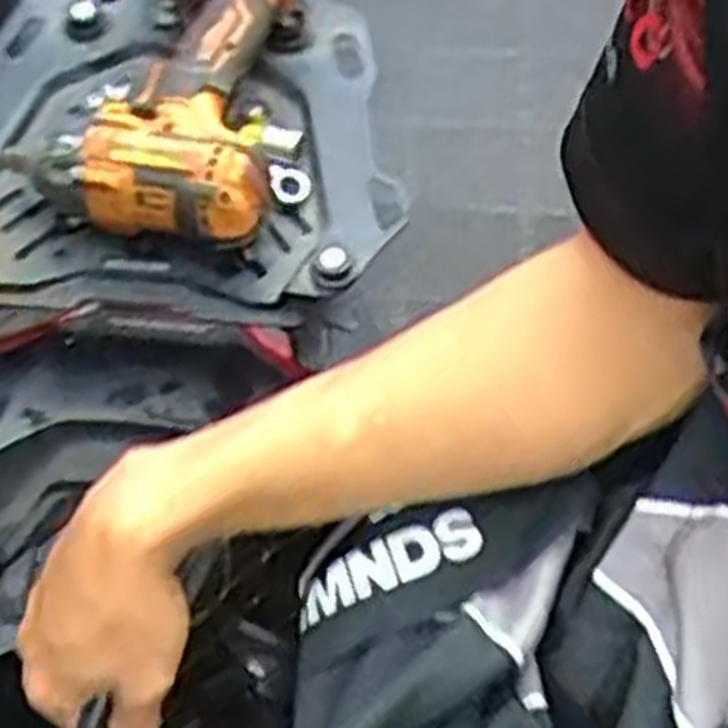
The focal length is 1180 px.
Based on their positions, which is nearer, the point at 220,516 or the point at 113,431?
the point at 220,516

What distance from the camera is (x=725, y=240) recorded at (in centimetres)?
37.3

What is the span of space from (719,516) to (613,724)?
0.088 m

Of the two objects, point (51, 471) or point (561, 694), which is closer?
point (561, 694)

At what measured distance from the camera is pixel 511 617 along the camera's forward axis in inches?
18.76

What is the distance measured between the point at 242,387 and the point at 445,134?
4.370 feet

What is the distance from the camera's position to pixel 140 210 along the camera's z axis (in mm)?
611

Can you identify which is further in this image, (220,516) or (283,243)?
(283,243)

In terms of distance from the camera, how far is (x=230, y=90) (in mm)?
663

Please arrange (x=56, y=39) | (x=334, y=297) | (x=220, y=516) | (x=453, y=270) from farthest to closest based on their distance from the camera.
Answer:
(x=453, y=270) > (x=56, y=39) > (x=334, y=297) > (x=220, y=516)

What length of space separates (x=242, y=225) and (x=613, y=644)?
0.292m

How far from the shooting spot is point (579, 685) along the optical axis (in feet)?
1.526

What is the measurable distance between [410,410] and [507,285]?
64 mm

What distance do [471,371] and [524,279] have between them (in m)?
0.043

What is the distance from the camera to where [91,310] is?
69.2cm

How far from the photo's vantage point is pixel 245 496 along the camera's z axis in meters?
0.463

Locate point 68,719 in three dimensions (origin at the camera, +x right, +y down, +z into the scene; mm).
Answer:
(-130, 156, 502)

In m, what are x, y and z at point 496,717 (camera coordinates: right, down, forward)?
(0.052, 0.140, 0.461)

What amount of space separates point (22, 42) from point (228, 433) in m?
0.351

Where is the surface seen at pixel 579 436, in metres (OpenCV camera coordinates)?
(0.088, 0.030, 0.486)

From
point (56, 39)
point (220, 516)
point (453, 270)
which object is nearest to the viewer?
point (220, 516)

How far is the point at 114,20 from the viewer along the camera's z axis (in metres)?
0.717

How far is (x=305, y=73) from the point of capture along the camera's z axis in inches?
27.51
